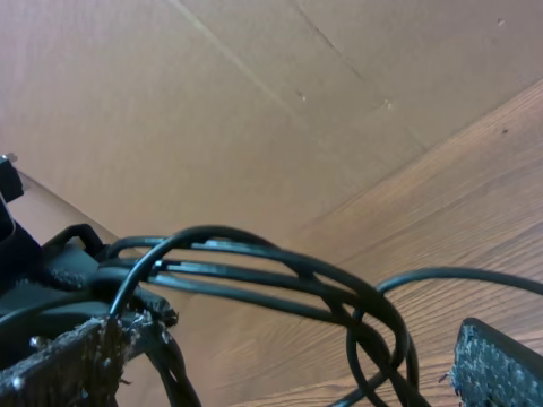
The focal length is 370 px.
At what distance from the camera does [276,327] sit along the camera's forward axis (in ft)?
2.24

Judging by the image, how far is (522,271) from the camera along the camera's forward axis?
1.197 feet

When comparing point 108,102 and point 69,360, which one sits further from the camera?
point 108,102

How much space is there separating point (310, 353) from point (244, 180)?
1.315ft

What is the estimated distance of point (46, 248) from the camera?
0.22m

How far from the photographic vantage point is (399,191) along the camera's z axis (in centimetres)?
63.0

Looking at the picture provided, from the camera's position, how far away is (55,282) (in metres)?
0.19

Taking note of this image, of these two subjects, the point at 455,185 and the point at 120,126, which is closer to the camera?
the point at 455,185

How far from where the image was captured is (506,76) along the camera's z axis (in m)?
0.53

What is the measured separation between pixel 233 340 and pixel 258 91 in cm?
51.4

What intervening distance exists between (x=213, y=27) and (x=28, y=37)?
1.312ft

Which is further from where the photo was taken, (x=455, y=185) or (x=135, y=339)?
(x=455, y=185)

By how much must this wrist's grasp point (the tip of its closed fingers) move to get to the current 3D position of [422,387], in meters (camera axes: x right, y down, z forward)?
(0.154, 0.160, 0.282)

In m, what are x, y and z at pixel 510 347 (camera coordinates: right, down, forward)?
(0.050, 0.030, 0.072)

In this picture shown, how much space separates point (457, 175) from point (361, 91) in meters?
0.21

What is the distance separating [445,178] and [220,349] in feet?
1.92

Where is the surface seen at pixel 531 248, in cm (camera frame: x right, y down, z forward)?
(27.7, 4.8, 37.2)

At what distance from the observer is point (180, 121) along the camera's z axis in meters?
0.77

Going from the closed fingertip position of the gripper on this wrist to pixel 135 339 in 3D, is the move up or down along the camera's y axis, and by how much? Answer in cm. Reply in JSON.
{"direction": "down", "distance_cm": 2.7}

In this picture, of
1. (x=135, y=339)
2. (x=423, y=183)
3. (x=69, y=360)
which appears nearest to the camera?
(x=69, y=360)

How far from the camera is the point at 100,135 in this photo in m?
0.86

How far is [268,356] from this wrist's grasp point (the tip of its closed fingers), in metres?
0.59

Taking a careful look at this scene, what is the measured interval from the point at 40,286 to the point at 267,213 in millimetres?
688

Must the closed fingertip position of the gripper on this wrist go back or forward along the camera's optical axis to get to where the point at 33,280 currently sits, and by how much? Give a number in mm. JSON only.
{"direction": "forward", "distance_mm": 98}

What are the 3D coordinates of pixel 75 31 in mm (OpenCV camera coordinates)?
(-363, -321, 701)

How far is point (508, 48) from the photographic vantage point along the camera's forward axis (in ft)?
1.65

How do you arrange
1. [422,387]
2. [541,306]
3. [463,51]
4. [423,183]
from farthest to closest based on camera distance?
[423,183]
[463,51]
[422,387]
[541,306]
